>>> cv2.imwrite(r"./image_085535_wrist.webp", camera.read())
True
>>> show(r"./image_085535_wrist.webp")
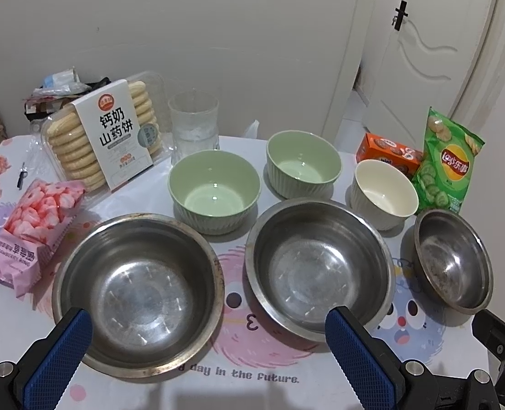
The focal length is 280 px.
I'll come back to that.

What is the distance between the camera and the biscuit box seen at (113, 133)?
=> About 35.1 centimeters
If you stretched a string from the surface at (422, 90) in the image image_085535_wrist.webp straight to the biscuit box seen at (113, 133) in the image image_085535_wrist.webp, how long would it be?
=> About 154.6 centimeters
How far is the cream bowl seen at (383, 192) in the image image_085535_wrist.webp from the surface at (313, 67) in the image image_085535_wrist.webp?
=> About 65.7 centimeters
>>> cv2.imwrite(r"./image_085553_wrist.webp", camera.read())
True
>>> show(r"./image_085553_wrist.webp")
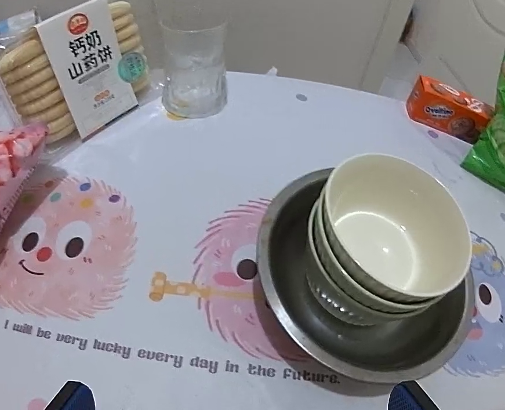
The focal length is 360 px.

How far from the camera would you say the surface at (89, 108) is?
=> About 36.3 centimeters
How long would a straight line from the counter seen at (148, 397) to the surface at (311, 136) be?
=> About 32.0 centimeters
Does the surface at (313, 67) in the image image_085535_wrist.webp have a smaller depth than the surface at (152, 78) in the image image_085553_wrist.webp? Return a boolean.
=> False
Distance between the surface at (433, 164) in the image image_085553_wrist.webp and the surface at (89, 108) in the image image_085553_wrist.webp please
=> About 41.1 centimeters
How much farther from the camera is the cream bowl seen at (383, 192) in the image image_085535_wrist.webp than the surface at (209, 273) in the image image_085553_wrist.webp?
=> 15.1 centimeters
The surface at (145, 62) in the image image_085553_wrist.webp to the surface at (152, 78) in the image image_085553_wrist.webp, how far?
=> About 3.7 centimeters
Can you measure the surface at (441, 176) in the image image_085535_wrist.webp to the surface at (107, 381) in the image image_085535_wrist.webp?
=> About 54.9 centimeters
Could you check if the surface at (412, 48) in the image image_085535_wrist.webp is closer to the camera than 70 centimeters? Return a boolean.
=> False
